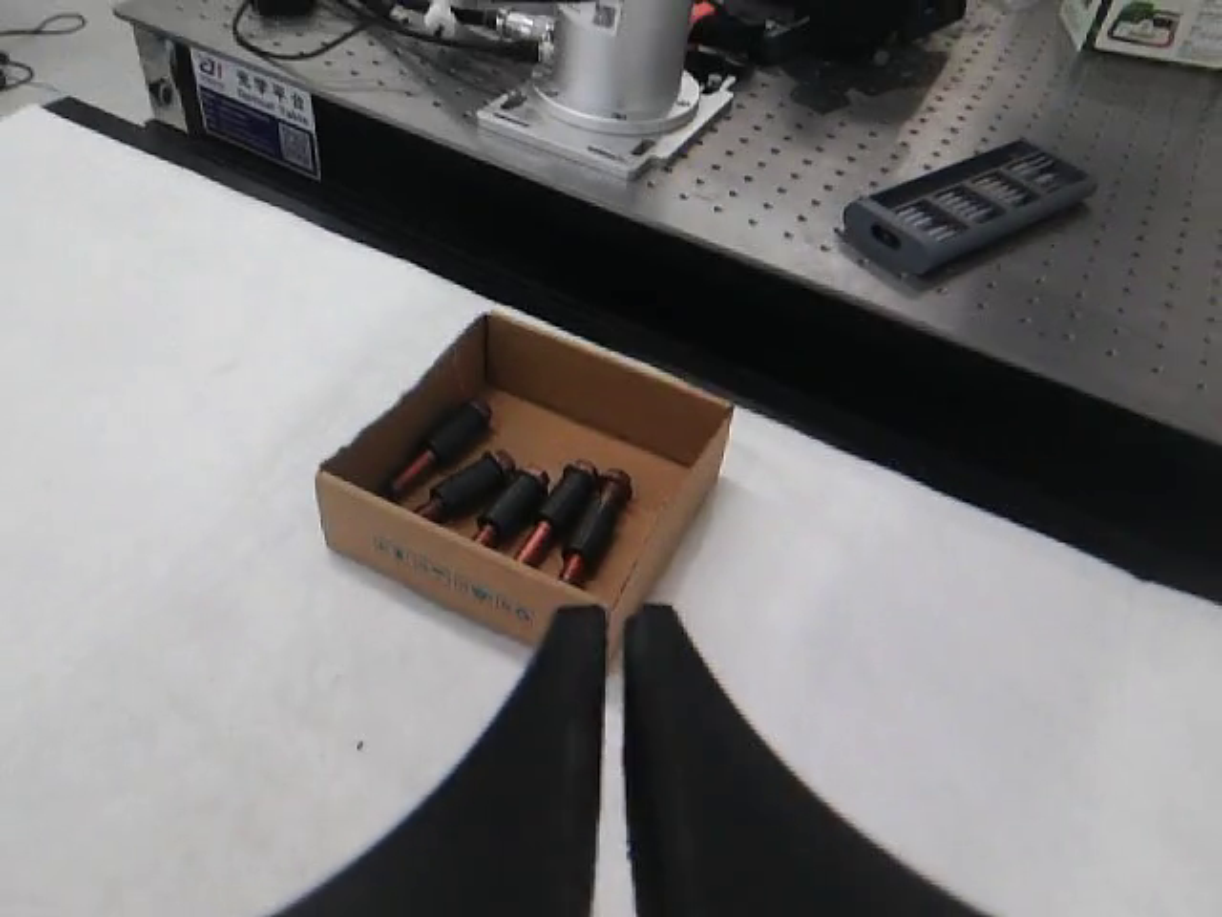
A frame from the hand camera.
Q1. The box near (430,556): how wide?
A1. Something like 0.157 metres.

